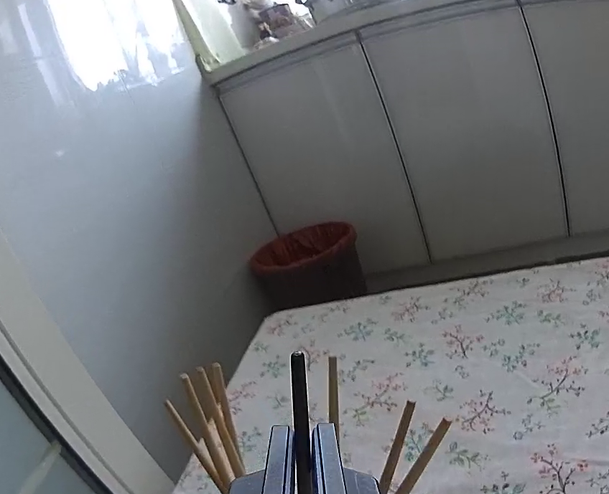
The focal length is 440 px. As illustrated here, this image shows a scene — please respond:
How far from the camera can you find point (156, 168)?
81.9 cm

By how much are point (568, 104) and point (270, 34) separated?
38.27 inches

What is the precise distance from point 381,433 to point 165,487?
287 millimetres

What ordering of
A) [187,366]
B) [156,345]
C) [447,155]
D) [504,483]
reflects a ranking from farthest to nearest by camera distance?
[447,155] → [187,366] → [156,345] → [504,483]

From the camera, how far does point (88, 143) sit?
0.66 m

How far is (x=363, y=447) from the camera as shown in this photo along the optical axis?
40.3 cm

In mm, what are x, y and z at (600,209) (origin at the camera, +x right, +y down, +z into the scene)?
(780, -133, 985)

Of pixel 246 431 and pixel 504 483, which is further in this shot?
pixel 246 431

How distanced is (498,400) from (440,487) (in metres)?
0.12

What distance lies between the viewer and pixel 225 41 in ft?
3.92

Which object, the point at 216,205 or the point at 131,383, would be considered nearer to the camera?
the point at 131,383

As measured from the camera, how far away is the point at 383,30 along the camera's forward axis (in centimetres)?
95.2

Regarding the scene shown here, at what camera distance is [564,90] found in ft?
2.93

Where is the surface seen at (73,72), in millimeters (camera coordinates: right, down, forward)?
(-389, -318, 647)

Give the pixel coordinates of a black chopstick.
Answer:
(301, 402)

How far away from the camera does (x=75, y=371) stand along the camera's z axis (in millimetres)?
415

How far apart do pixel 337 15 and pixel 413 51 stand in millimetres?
204

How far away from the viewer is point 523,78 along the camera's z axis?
2.989ft
